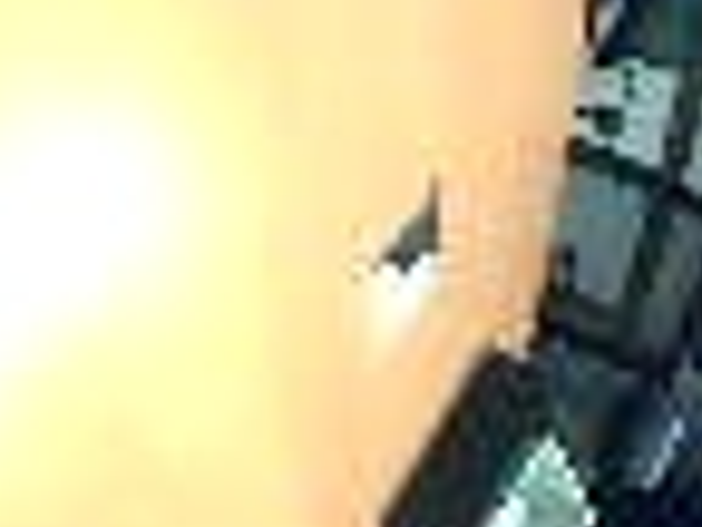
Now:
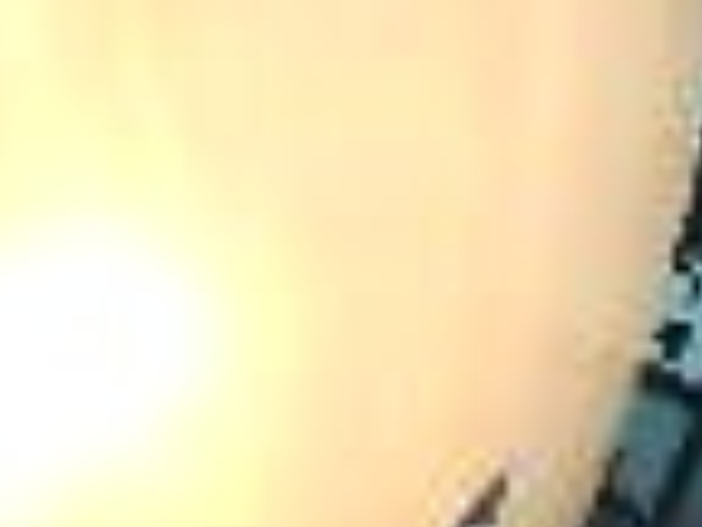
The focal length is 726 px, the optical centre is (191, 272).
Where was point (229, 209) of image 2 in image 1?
out of view
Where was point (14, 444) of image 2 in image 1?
[12, 29]
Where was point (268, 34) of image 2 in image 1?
out of view
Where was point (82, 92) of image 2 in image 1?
out of view
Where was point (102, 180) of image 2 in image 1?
out of view
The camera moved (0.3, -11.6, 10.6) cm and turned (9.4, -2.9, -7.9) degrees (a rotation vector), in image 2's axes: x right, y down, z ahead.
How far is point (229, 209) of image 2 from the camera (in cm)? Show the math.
In image 1: out of view, so can't triangulate
Depth by eye ≈ 25.1 cm
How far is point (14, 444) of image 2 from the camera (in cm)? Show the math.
In image 1: (12, 29)
Lens distortion: too large to triangulate
Depth by eye ≈ 21.7 cm
